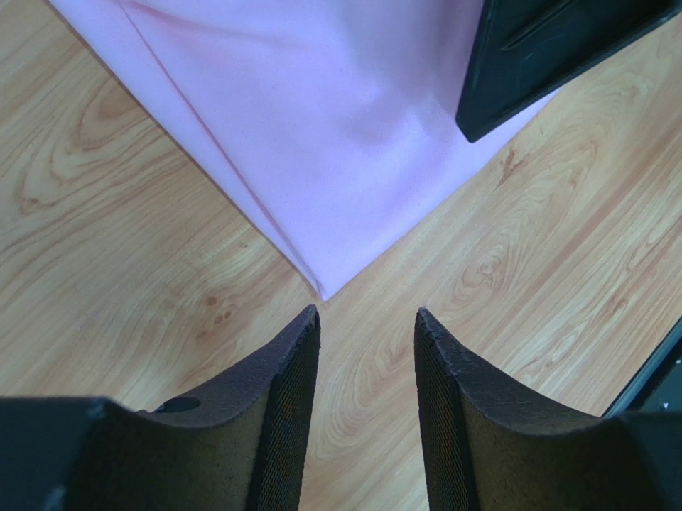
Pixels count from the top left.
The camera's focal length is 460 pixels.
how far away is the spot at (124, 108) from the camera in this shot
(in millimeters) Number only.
223
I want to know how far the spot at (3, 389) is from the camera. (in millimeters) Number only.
228
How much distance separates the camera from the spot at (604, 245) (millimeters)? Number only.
317
